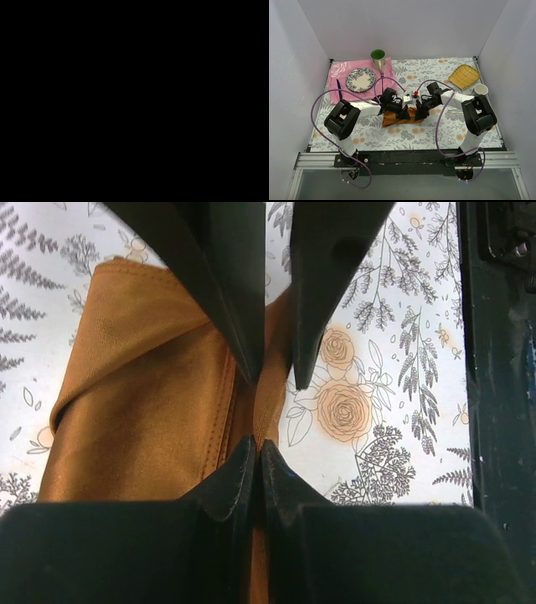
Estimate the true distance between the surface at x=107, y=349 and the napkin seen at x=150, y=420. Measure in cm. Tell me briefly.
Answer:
Best guess: 4.0cm.
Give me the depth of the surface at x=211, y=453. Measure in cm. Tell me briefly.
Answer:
Roughly 17.3cm from the viewpoint.
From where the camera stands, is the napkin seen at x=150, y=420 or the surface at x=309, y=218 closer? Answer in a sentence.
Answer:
The nearer one is the surface at x=309, y=218.
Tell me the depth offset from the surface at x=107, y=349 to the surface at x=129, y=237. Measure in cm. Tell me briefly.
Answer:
by 3.1cm
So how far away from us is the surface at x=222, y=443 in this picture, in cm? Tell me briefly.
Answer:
Roughly 17.4cm from the viewpoint.
